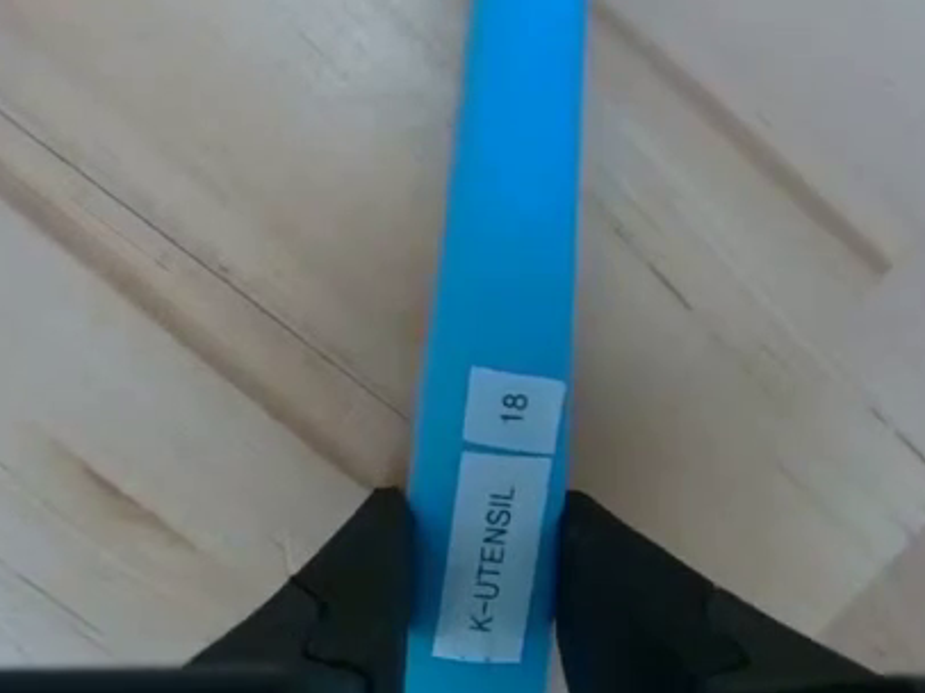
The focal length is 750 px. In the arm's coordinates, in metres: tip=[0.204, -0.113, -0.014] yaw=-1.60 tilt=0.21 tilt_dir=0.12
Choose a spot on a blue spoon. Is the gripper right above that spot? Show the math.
Blue spoon: at (495, 324)
Spot straight below the gripper: (483, 520)
Error right in the image ≈ 0.001 m
Error up in the image ≈ 0.029 m
Image right, in the arm's axes = (cos(yaw), sin(yaw)) = (cos(-1.60), sin(-1.60)) = (-0.029, -1.000)
Image up, in the arm's axes = (-sin(yaw), cos(yaw)) = (1.000, -0.029)
Move = error right × image right + error up × image up = 0.001 × (-0.029, -1.000) + 0.029 × (1.000, -0.029) = (0.029, -0.002) m
Goal = tip + move = (0.204, -0.113) + (0.029, -0.002) = (0.233, -0.115) m
Length of the move = √(0.029² + (-0.002)²) = 0.029 m
Lined up (within 0.02 m)? 0.029 ≥ 0.02, so no
